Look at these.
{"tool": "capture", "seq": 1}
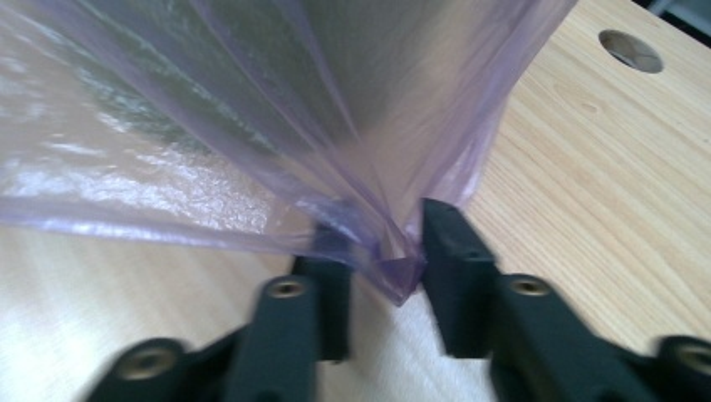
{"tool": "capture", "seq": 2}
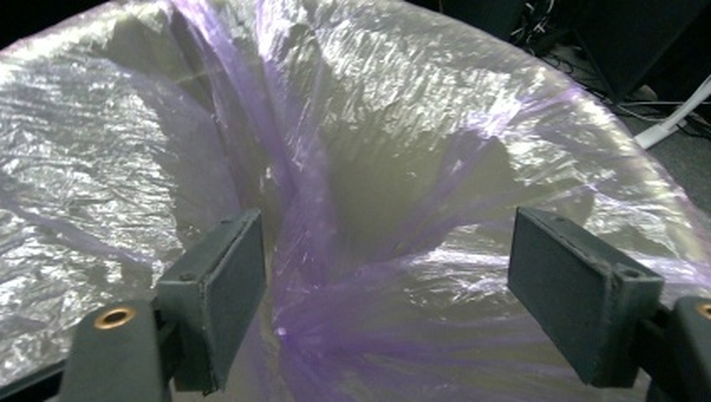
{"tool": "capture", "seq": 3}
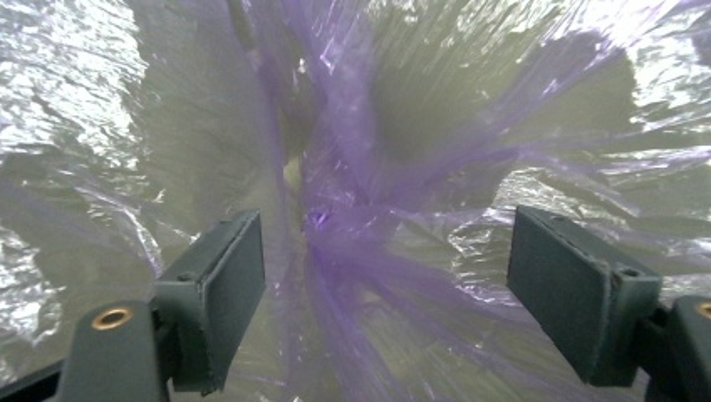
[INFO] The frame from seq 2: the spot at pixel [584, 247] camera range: 7.4 centimeters
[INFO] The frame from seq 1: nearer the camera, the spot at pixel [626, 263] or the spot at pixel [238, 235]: the spot at pixel [238, 235]
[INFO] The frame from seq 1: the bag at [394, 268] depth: 10.4 centimeters
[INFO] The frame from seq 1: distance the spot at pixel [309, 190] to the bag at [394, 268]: 4.1 centimeters
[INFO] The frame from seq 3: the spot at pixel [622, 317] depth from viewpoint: 6.3 centimeters
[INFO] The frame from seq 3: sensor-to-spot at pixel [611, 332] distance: 6.4 centimeters
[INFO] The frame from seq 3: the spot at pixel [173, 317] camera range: 6.4 centimeters
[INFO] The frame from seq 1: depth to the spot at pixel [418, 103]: 18.1 centimeters
